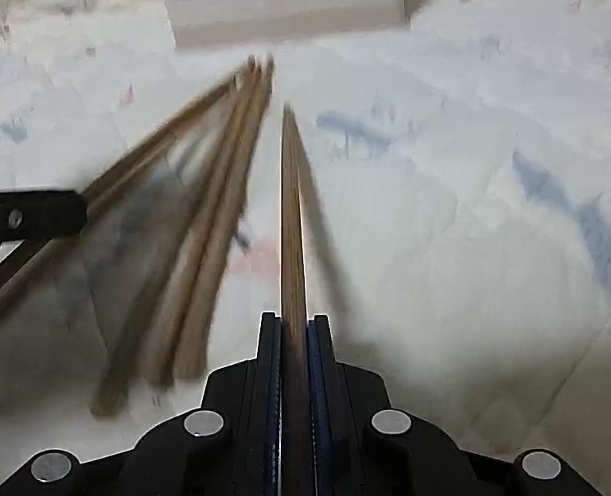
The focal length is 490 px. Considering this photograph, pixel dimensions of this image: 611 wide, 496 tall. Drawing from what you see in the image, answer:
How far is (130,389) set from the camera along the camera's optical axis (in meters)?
0.160

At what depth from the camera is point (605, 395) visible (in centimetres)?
13.3

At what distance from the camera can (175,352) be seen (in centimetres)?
16.7

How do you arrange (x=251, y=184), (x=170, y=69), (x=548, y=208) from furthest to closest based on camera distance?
(x=170, y=69), (x=251, y=184), (x=548, y=208)

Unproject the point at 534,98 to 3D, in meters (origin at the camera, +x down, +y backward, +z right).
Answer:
(-0.085, -0.255, 0.135)

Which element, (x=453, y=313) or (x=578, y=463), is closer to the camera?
(x=578, y=463)

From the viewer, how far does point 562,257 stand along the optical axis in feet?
0.572

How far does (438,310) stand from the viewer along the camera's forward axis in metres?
0.169

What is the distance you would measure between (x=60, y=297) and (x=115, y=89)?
204 mm

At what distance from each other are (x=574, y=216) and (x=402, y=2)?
0.237 m

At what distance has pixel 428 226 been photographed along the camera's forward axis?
19.7 cm

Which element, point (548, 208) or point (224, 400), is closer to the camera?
point (224, 400)

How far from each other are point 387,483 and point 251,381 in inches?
1.37

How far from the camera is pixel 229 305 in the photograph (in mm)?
182

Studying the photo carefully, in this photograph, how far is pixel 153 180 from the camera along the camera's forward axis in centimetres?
24.5

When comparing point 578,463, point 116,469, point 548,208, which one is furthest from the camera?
point 548,208

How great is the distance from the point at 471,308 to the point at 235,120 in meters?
0.168

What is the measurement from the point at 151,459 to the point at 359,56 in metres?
0.308

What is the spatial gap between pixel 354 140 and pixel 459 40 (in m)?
0.150

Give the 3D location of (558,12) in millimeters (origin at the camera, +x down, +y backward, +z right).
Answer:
(-199, -349, 223)

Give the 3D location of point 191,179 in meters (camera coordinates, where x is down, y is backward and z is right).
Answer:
(-0.034, -0.241, -0.057)

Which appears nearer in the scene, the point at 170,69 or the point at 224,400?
the point at 224,400

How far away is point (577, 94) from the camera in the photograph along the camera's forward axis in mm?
256
